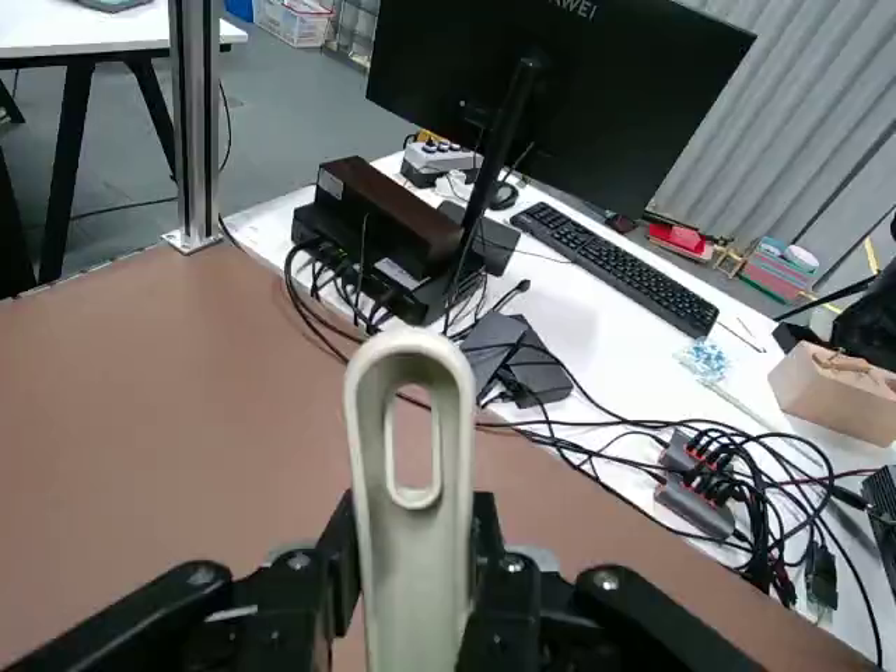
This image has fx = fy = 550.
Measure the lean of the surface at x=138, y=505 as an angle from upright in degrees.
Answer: 90
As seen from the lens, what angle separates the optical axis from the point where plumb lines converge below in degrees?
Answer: 51
